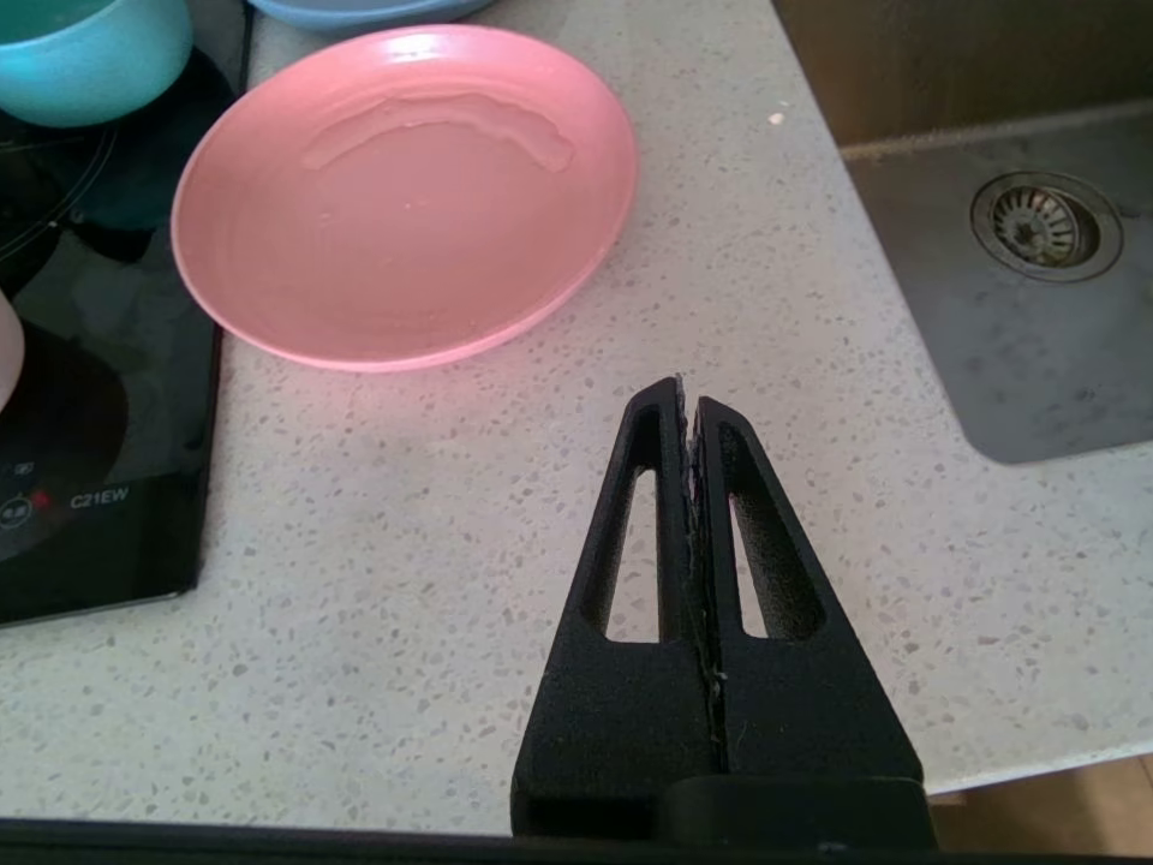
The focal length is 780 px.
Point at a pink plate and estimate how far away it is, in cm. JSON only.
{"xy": [406, 192], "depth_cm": 37.2}
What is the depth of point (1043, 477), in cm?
28.5
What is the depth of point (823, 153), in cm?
36.1
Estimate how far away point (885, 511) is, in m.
0.281
